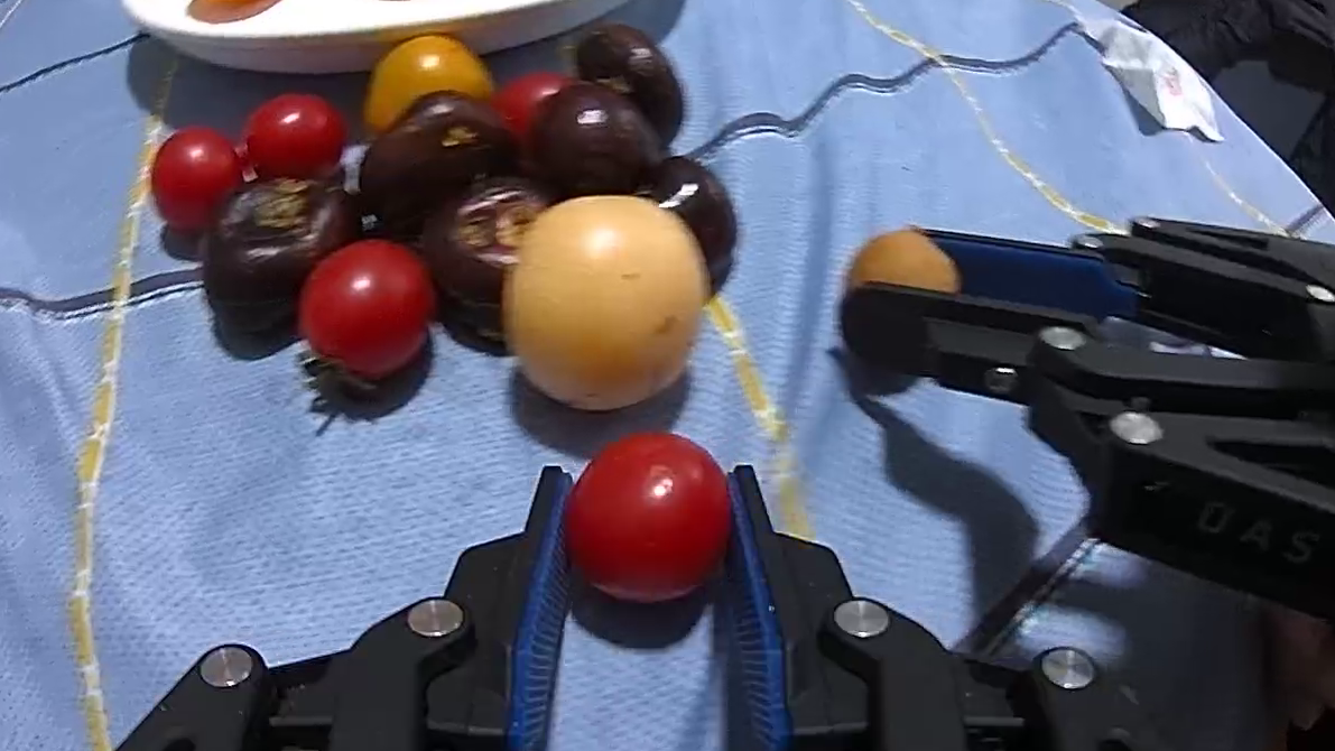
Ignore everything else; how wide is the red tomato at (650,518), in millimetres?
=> 28 mm.
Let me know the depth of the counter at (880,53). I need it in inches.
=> 10.4 in.
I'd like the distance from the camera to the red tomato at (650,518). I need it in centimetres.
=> 10.3 cm.
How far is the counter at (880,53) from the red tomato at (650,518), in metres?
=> 0.237 m.
